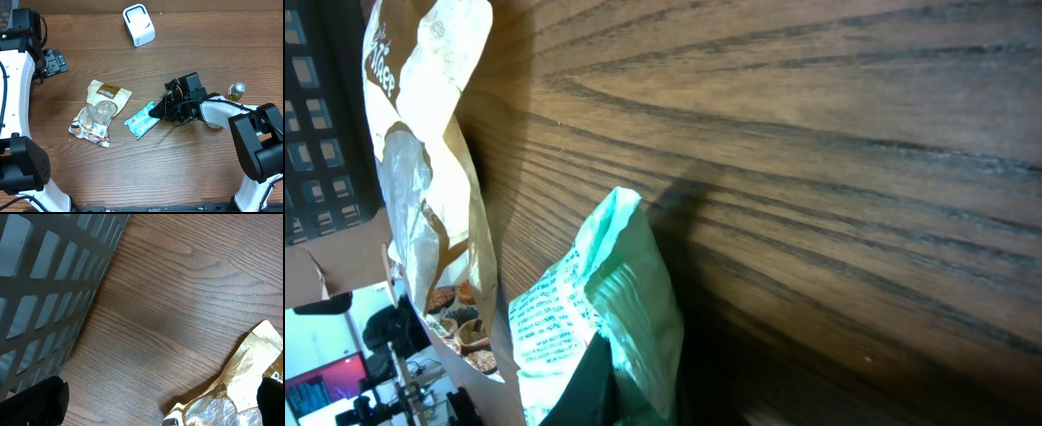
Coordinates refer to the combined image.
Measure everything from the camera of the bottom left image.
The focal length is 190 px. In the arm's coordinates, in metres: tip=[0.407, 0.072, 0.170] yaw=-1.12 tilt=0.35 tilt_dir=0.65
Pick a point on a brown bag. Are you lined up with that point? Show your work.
Brown bag: at (262, 373)
Going straight down, the gripper lands at: (164, 330)
Gap right in the picture ≈ 0.122 m
Gap up in the picture ≈ -0.046 m
Picture right, in the arm's axes = (cos(yaw), sin(yaw)) = (cos(-1.12), sin(-1.12)) = (0.436, -0.900)
Picture up, in the arm's axes = (-sin(yaw), cos(yaw)) = (0.900, 0.436)
Move = gap right × picture right + gap up × picture up = 0.122 × (0.436, -0.900) + (-0.046) × (0.900, 0.436) = (0.012, -0.130) m
New position = tip + move = (0.407, 0.072) + (0.012, -0.130) = (0.419, -0.058) m
Distance to move = √(0.012² + (-0.130)²) = 0.131 m
Lined up (within 0.02 m)? 0.131 ≥ 0.02, so no
